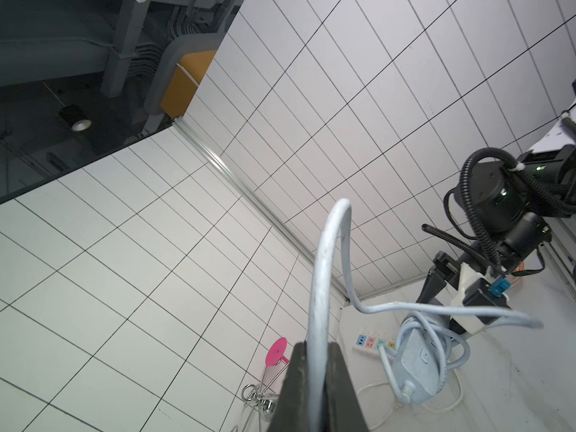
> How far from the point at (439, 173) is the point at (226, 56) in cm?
66.0 cm
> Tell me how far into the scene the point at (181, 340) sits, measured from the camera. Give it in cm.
61.9 cm
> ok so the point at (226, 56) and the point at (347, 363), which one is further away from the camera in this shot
The point at (347, 363)
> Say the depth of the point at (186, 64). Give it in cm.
233.3 cm
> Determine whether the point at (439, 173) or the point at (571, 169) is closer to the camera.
The point at (571, 169)
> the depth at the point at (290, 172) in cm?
81.5 cm
